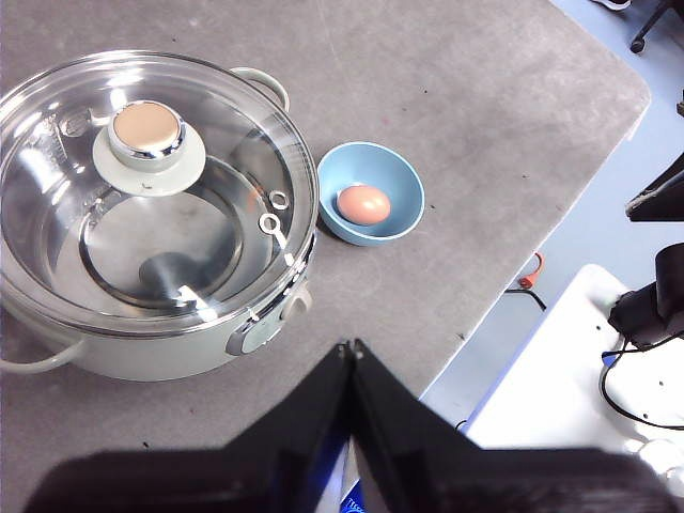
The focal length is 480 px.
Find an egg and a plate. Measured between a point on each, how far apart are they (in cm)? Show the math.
Egg: pixel (364, 204), depth ≈ 50.9 cm
Plate: pixel (407, 188), depth ≈ 53.2 cm
Offset across the image ≈ 5.2 cm
Depth offset = 53.2 - 50.9 = 2.3 cm
Distance = √(offset across the image² + depth offset²) = √(5.2² + 2.3²) = 5.7 cm
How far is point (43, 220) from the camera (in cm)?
37.2
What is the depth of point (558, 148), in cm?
69.1
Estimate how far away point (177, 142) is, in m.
0.314
